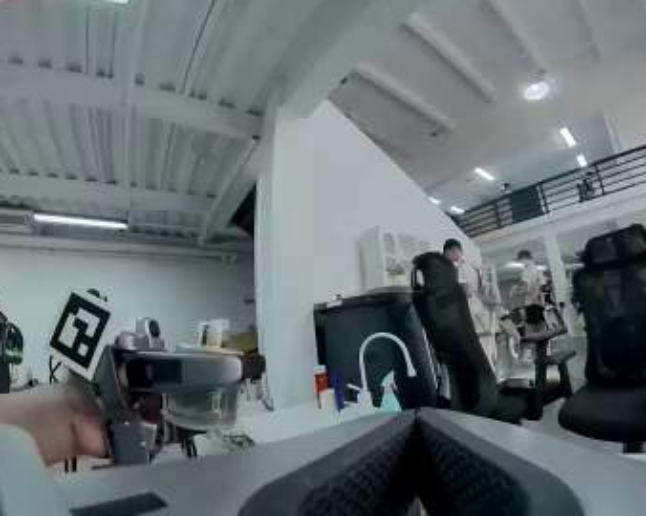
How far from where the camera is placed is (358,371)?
1463 mm

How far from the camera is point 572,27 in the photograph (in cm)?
301.9

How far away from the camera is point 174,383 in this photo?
22.4 cm

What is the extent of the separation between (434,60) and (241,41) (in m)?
4.428

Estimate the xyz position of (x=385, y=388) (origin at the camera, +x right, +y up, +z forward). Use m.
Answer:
(0.208, -0.482, 0.987)

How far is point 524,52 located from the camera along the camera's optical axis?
395.3 cm

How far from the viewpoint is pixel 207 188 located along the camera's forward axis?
3.600 meters

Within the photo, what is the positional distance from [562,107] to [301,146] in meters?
5.575

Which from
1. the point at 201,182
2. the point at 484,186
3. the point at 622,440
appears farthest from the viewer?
the point at 484,186

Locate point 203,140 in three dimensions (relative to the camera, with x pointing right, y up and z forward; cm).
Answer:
(-115.1, 107.6, 268.8)

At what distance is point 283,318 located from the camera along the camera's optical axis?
1.743 metres

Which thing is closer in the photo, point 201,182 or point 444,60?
point 201,182

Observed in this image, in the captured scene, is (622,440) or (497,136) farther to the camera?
(497,136)

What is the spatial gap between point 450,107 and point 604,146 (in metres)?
3.432

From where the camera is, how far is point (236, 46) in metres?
1.737

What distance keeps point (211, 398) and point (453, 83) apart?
21.559 feet

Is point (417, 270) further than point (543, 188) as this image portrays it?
No

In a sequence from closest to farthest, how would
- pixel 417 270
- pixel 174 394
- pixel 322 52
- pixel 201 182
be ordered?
pixel 174 394, pixel 417 270, pixel 322 52, pixel 201 182

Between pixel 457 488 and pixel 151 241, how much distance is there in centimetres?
489.8

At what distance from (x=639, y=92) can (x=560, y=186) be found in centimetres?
247.1

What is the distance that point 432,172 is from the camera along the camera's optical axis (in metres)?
6.726

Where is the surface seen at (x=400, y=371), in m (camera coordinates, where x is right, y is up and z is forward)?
(0.370, -0.582, 1.369)

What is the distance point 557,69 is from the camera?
13.014ft
